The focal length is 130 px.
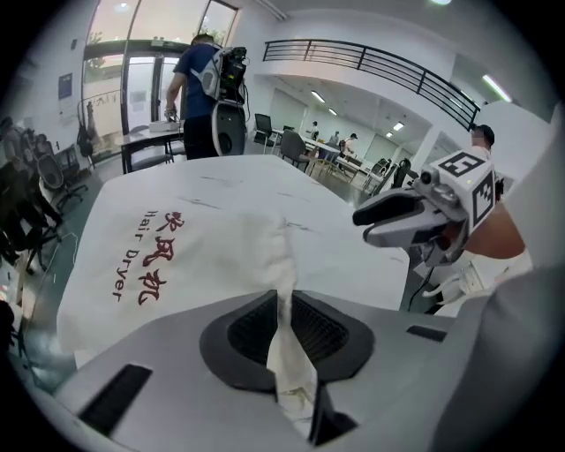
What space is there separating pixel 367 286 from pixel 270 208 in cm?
26.4

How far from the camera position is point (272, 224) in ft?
0.897

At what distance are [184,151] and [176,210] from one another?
1.657m

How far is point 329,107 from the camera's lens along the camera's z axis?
4046 millimetres

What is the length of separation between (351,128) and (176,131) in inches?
235.61

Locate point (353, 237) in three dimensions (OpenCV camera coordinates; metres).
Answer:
(0.176, 0.031, 0.315)

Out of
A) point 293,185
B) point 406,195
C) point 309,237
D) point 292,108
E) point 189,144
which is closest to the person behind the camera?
point 406,195

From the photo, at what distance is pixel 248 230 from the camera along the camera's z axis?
0.801ft

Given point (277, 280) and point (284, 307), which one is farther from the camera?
point (277, 280)

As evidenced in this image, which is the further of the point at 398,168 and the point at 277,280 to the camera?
the point at 398,168

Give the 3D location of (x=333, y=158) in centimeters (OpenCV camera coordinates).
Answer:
(91.4, -123.8, 224.4)

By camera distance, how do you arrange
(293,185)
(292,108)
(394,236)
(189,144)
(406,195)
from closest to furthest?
(394,236) → (406,195) → (293,185) → (189,144) → (292,108)

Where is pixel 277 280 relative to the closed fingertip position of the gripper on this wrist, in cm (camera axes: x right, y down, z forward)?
(-1.7, 2.9, 8.0)

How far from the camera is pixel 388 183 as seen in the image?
7.168 ft

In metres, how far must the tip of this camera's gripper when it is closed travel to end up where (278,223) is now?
0.181

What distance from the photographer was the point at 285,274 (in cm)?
20.1

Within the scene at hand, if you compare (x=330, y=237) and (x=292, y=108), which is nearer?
(x=330, y=237)

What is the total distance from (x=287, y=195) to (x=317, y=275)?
0.239m

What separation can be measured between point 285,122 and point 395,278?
630.8cm

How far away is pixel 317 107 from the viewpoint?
4191 millimetres

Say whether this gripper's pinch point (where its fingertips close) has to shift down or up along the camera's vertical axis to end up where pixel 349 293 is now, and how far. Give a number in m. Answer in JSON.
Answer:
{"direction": "down", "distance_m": 0.064}

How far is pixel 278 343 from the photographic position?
12.8 cm

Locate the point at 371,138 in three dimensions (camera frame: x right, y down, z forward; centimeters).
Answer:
(365.6, -365.0, 441.9)

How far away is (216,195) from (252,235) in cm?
15.2

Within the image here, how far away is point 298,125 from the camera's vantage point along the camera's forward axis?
482.2cm

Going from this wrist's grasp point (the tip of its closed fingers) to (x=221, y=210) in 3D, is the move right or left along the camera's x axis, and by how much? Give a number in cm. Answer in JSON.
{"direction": "left", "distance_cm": 14.2}

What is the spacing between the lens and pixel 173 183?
29.3cm
